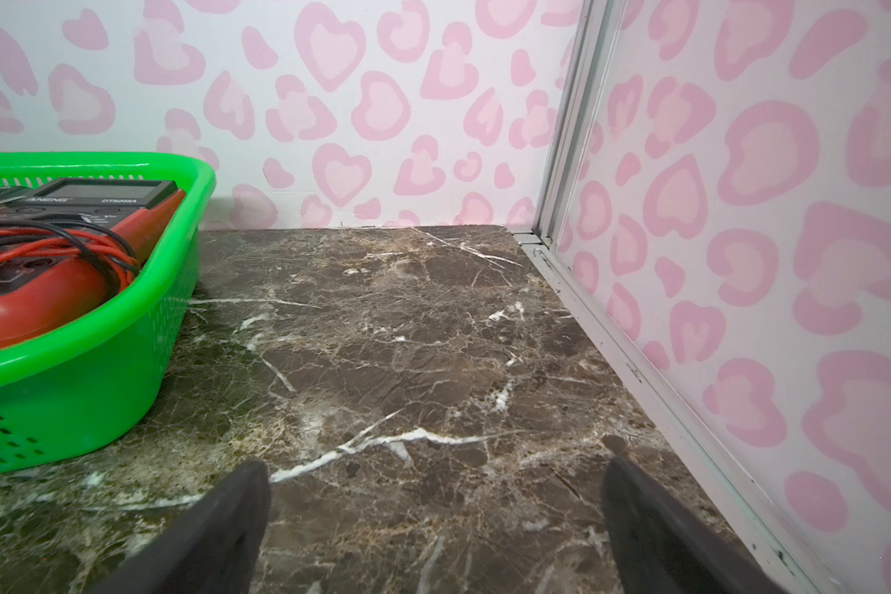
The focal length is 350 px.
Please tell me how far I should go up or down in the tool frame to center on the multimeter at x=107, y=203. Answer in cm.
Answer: You'd move 2.5 centimeters up.
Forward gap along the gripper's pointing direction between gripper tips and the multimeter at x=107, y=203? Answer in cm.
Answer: About 17.0 centimeters.
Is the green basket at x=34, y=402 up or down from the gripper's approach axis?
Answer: Go down.
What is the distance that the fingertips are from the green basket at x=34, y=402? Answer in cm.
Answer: It's 19.8 centimeters.
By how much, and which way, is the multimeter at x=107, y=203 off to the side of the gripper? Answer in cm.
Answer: Roughly 22.3 centimeters left.
